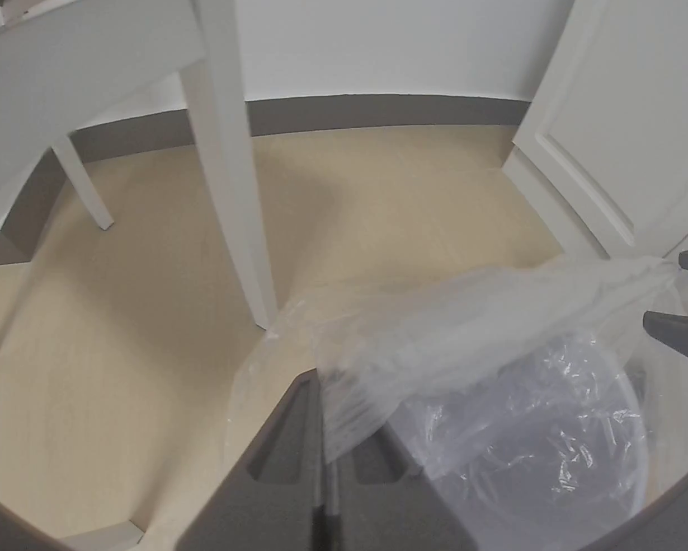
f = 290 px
### For this image, is the camera closer to the surface at <136, 326> or not, when compared with the surface at <168, 1>? Answer in JSON.
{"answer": false}

### Say the depth of the surface at <240, 266>. Give it in centimeters. Answer in JSON.
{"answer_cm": 26.2}

### For the surface at <521, 207> and the surface at <355, 42>, which is farther from the camera? Answer in JSON.
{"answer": "surface at <521, 207>"}

### Kindly provide the distance between the surface at <352, 222> and the surface at <451, 15>. Give it in centimeters. Answer in JSON.
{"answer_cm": 52.2}

### Let me know whether the surface at <451, 15> is farther from the camera than 22 cm. Answer in JSON.
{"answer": true}

